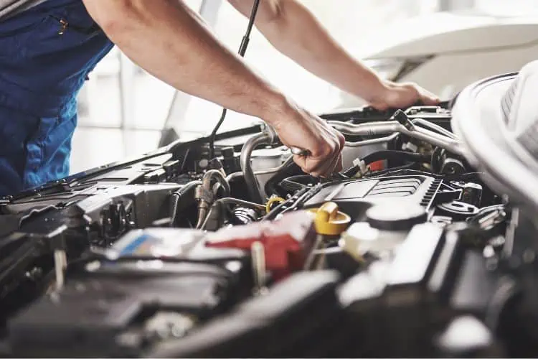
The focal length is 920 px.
Q1. distance from camera to the yellow oil cap? Give it in m.
A1. 1.36 m

Q2. Can you tell how far the red plastic component is from the camera? Give it in m.
A2. 1.21 m

Q3. Work out whether point (76, 28) or the engine cover is the more distant one.
A3. Point (76, 28)

Q4. Next: point (316, 32) or point (276, 98), which is closer to the camera?
A4. Point (276, 98)

